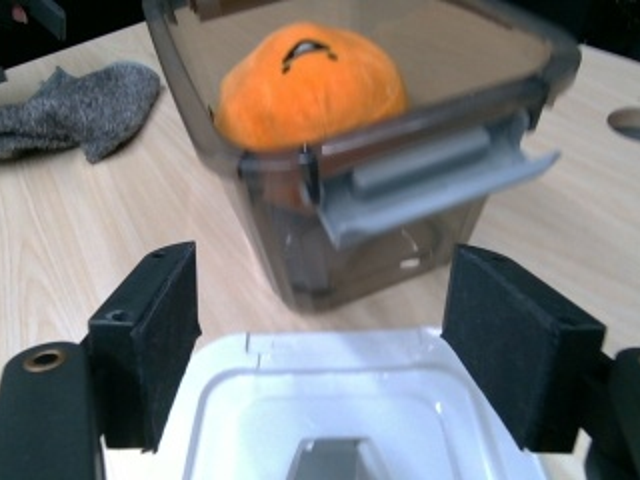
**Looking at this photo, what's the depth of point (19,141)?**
That's 35.7 cm.

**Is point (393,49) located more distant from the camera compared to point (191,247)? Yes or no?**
Yes

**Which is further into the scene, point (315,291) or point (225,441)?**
point (315,291)

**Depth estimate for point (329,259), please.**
21.9 cm or so.

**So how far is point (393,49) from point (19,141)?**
Roughly 32.1 cm in a straight line.

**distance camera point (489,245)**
Looks like 28.6 cm.

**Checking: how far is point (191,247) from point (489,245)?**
It comes to 23.5 cm.

